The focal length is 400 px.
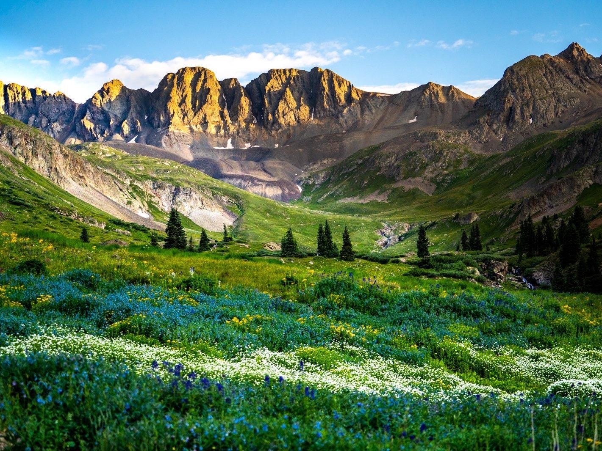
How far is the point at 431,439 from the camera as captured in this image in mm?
6650

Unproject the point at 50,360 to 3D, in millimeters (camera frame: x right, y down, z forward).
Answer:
(-4687, 2538, 7572)

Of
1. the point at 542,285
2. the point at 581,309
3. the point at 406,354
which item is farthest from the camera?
the point at 542,285

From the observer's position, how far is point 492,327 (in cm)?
1707

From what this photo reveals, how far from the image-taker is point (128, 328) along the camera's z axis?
1238cm

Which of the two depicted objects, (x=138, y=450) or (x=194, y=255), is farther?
(x=194, y=255)

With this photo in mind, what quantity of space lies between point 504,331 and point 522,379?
5.43 meters

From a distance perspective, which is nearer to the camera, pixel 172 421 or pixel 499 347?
pixel 172 421

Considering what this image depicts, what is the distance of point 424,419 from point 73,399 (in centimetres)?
603

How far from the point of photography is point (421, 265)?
45040 millimetres

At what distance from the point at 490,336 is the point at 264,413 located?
41.3ft

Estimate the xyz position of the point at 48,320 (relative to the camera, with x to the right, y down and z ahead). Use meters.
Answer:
(-7.27, 2.74, 11.64)

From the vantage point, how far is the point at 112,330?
11930mm

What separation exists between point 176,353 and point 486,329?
516 inches

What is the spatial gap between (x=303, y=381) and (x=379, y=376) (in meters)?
2.86

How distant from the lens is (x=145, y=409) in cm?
641

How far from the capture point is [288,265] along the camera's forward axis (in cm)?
3021

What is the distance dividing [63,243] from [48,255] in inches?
188

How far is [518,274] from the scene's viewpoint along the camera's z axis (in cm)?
5197

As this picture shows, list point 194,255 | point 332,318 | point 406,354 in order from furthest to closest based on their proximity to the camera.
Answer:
point 194,255 > point 332,318 > point 406,354

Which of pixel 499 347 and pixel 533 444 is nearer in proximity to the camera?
pixel 533 444

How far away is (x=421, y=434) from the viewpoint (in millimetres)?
6384

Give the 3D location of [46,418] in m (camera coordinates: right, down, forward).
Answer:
(-3.80, 2.90, 6.05)
